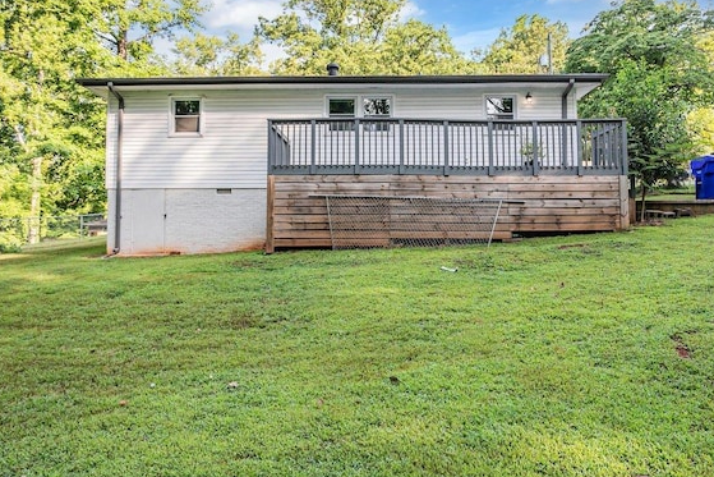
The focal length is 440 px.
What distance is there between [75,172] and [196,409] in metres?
19.9

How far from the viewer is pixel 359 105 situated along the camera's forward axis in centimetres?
1093

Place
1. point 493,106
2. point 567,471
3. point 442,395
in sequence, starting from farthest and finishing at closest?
point 493,106
point 442,395
point 567,471

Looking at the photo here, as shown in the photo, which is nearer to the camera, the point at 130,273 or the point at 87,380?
the point at 87,380

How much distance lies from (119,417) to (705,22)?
24.6 metres

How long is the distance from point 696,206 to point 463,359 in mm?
10659

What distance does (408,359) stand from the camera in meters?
3.56

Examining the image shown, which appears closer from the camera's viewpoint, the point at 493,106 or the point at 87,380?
the point at 87,380

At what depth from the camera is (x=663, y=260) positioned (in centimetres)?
616

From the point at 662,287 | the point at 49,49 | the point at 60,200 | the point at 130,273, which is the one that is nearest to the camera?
the point at 662,287

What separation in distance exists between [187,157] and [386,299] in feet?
24.7

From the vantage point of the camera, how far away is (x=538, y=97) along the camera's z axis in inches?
428

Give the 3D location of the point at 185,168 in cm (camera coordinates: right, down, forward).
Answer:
(-414, -170, 1056)

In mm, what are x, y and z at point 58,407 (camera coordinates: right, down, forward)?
(-1991, 1122, 2898)

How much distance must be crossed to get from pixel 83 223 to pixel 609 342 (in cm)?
2020

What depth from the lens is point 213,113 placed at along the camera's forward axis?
10679 millimetres

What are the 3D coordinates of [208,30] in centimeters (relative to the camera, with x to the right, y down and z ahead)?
(-818, -1148, 2409)

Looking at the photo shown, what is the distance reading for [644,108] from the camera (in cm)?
1059

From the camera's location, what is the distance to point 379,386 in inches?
122

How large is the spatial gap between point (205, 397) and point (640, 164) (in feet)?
35.5

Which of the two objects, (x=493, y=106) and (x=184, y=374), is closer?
(x=184, y=374)

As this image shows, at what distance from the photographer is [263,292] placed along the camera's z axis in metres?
5.84

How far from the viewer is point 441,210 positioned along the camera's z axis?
8.78 meters
